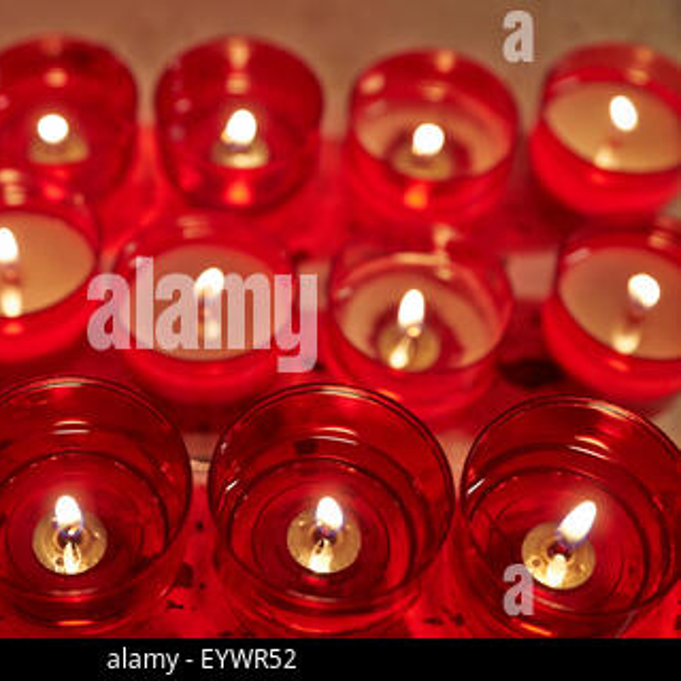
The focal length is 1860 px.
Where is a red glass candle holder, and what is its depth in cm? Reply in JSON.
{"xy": [71, 503], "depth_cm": 46.1}
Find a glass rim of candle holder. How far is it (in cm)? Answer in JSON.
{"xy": [69, 441], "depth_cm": 48.1}
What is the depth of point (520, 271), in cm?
51.5
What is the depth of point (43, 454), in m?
0.480
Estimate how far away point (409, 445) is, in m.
0.468
